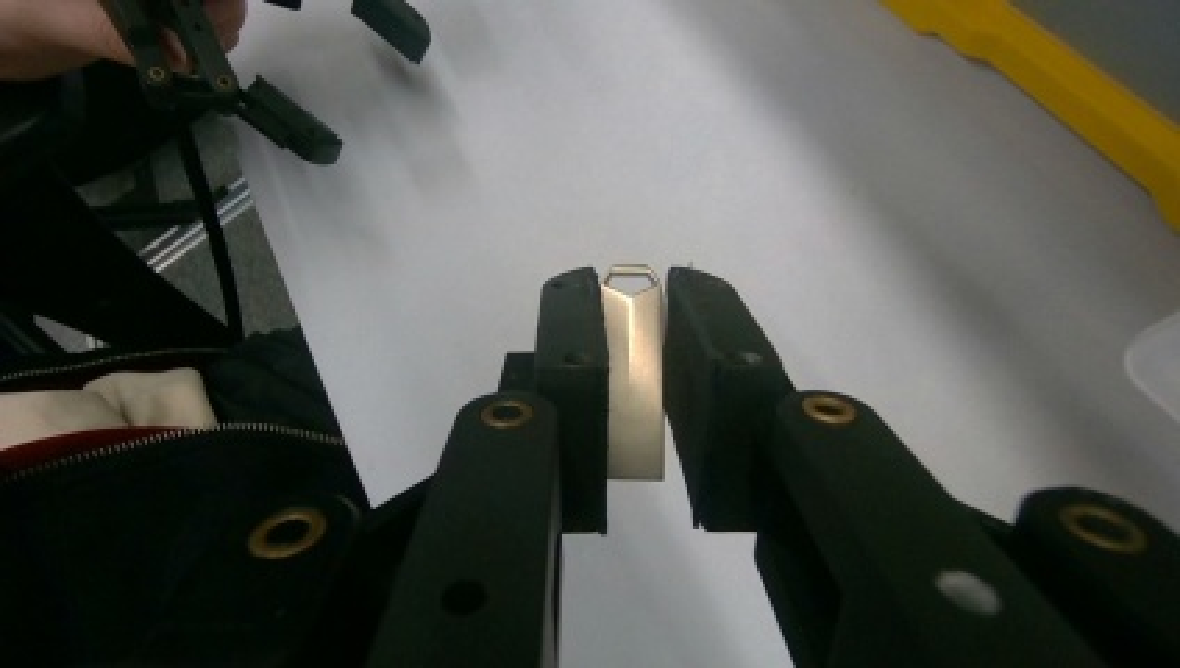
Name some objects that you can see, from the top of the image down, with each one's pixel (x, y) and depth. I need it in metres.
yellow plastic frame: [1120, 123]; 0.204 m
clear plastic container: [1153, 360]; 0.201 m

